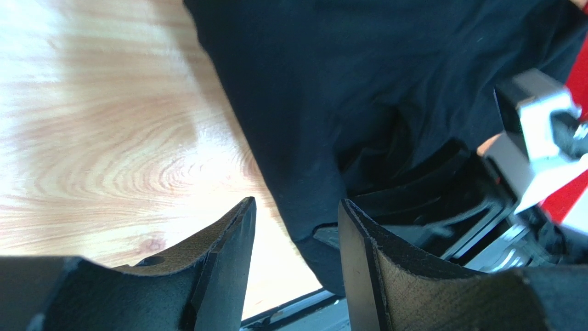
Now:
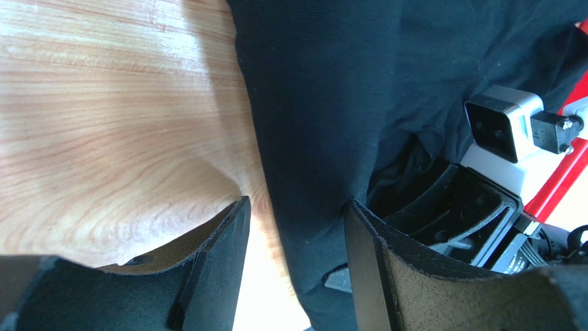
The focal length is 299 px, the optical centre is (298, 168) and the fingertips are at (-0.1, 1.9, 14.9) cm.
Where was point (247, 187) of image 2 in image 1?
[237, 150]
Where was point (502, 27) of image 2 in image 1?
[474, 4]
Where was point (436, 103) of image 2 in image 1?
[411, 76]
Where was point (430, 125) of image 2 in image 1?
[407, 97]
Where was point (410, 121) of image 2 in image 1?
[388, 93]
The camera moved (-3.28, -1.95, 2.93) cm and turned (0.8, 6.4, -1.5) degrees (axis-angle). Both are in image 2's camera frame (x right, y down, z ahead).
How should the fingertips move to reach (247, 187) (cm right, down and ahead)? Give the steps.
Match in image 1: (237, 150)
Lens distortion: small
Without the rotation = (237, 150) rotated by (-0.8, -6.4, 1.5) degrees = (202, 152)
Parallax in x = 202 - 247 = -45 px
Pixels from centre = 202 - 298 = -96 px
Depth = (focal length * move right - pixels from centre * move ahead) / parallax = (299 * (-3.28) - (-96) * 2.93) / (-45) = (-980.72 - (-281.28)) / (-45) = -699.44 / (-45) = 15.5 cm
Right of the camera = (x - centre x) * depth / focal length = (247 - 298) * 15.5 / 299 = -2.6 cm
Down from the camera = (y - centre y) * depth / focal length = (187 - 168) * 15.5 / 299 = 1.0 cm
Offset = (right, down, depth) - fingertips = (-2.6, 1.0, 15.5) - (-0.1, 1.9, 14.9) = (-2.5, -0.9, 0.6) cm
Between the fingers? maybe
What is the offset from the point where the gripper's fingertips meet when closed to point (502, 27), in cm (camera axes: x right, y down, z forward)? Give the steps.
Match in image 1: (474, 4)
Lens distortion: small
Without the rotation = (474, 4) rotated by (-0.8, -6.4, 1.5) degrees = (434, 22)
Parallax in x = 434 - 502 = -68 px
Pixels from centre = 434 - 298 = 136 px
Depth = (focal length * move right - pixels from centre * move ahead) / parallax = (299 * (-3.28) - 136 * 2.93) / (-68) = (-980.72 - 398.48) / (-68) = -1379.2 / (-68) = 20.3 cm
Right of the camera ≈ 14.1 cm
Down from the camera ≈ -9.7 cm
Offset = (right, down, depth) - fingertips = (14.1, -9.7, 20.3) - (-0.1, 1.9, 14.9) = (14.2, -11.6, 5.4) cm
Between the fingers? no
